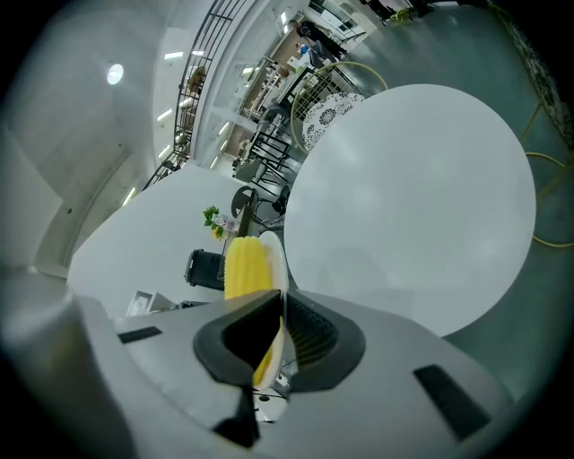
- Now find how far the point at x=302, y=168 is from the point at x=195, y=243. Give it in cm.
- Estimated: 256.3 cm.
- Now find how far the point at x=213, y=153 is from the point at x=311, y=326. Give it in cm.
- Estimated: 611.7 cm.
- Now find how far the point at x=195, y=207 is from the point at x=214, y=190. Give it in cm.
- Estimated: 69.1 cm.
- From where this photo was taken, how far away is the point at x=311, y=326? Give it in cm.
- 7.2 cm, roughly.
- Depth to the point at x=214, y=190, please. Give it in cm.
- Roughly 304.2 cm from the viewpoint.
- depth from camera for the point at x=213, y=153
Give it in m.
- 4.604 m.
